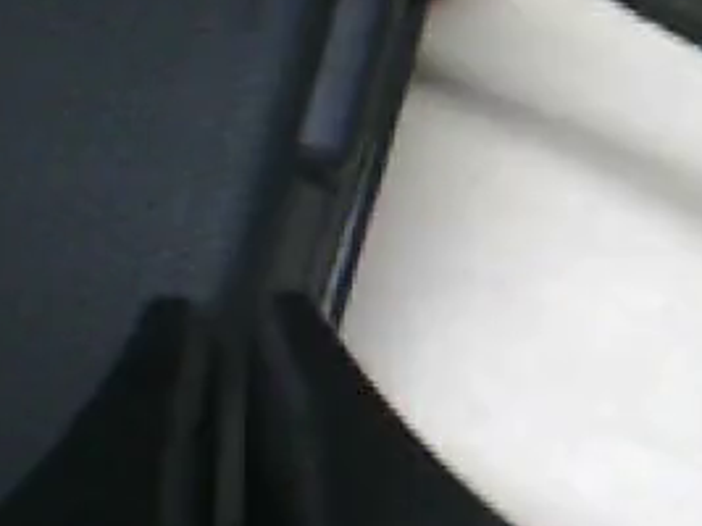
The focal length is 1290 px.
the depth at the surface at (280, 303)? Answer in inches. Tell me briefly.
Depth: 4.6 inches.
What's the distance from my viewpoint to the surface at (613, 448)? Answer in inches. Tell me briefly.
Roughly 8.1 inches from the viewpoint.
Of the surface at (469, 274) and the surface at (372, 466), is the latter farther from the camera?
No.
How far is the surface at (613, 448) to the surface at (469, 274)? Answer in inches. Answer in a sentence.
It comes to 1.3 inches.
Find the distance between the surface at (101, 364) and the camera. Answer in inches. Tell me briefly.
Looks like 6.2 inches.
